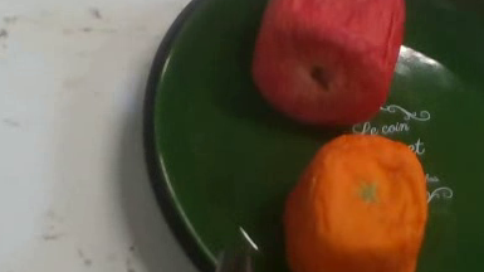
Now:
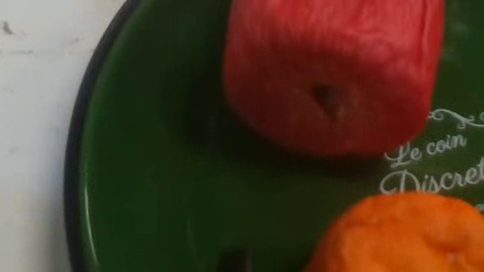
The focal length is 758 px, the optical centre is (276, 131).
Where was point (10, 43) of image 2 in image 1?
[99, 24]
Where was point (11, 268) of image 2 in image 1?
[93, 168]
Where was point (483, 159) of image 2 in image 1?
[419, 140]
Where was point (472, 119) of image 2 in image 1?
[414, 114]
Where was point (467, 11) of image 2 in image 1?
[418, 44]
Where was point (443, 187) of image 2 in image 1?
hidden
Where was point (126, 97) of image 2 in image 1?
[184, 63]
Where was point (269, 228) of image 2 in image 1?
[270, 165]
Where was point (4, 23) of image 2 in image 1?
[96, 10]
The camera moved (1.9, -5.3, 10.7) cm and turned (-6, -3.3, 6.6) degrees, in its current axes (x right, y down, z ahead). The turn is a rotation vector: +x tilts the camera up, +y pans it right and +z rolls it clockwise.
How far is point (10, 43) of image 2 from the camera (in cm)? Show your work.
Same point in image 1: (99, 24)
Lens distortion: small
Corrected for the turn = (99, 24) rotated by (6, 3.3, -6.6) degrees = (126, -38)
Disparity in x = 126 − 10 = 116 px
Pixels from centre = 126 − 276 = -150 px
Depth = (focal length × move right − pixels from centre × move ahead) / disparity = (758 × 1.9 − (-150) × 10.7) / 116 = (1440.2 − (-1605)) / 116 = 3045.2 / 116 = 26.3 cm
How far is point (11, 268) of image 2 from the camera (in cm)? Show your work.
Same point in image 1: (93, 168)
Lens distortion: small
Corrected for the turn = (93, 168) rotated by (6, 3.3, -6.6) degrees = (140, 107)
Disparity in y = 107 − 268 = -161 px
Pixels from centre = 107 − 131 = -24 px
Depth = (focal length × move down − pixels from centre × move ahead) / disparity = (758 × (-5.3) − (-24) × 10.7) / (-161) = (-4017.4 − (-256.8)) / (-161) = -3760.6 / (-161) = 23.4 cm
